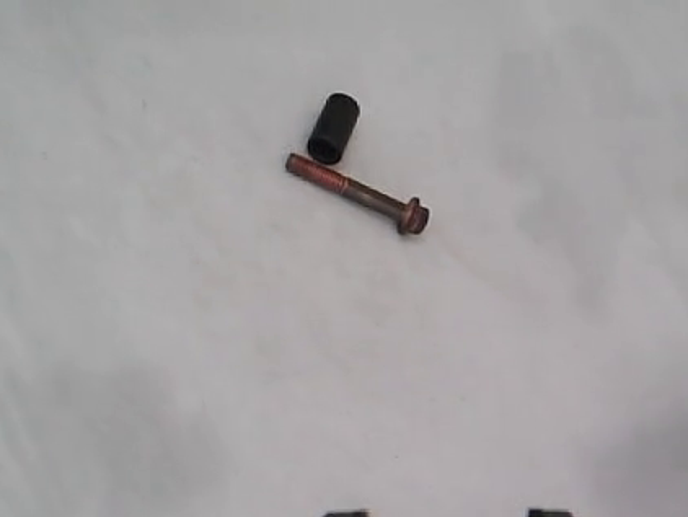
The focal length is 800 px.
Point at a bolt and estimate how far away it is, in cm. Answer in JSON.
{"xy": [410, 216], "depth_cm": 39.3}
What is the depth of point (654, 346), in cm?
48.0
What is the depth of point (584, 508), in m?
0.403
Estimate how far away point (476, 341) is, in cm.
40.2
